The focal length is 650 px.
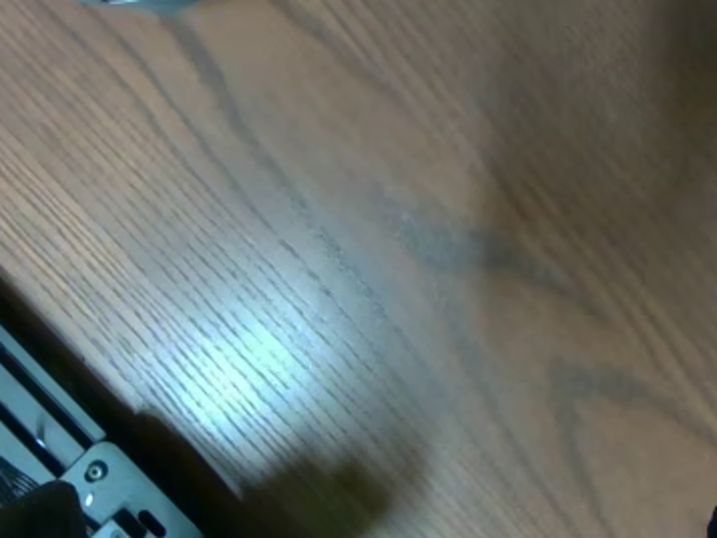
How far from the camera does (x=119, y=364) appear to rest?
0.327 meters

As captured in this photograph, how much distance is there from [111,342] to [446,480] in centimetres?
17.8

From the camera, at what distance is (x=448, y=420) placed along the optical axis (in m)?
0.312

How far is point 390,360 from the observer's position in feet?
1.030

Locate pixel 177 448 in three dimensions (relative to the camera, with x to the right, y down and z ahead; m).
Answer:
(-0.089, 0.089, 0.325)

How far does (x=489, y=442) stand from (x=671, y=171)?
0.507 feet

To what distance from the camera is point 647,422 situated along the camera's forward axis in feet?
0.994

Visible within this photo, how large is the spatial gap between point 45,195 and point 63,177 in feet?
0.042

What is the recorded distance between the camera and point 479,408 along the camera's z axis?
311 mm

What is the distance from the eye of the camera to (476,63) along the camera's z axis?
306 millimetres

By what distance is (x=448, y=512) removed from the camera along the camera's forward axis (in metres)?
0.313

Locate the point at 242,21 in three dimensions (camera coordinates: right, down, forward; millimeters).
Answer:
(-55, -117, 315)

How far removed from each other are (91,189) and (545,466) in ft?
0.848

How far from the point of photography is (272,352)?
319 millimetres

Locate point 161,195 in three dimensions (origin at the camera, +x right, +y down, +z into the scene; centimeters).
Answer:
(-9.5, -3.5, 32.2)

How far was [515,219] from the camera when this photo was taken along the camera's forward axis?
306 millimetres

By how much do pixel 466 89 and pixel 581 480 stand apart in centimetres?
19.5

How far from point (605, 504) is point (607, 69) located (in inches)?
8.18

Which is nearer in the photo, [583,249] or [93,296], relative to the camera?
[583,249]

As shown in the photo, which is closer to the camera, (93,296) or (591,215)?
(591,215)
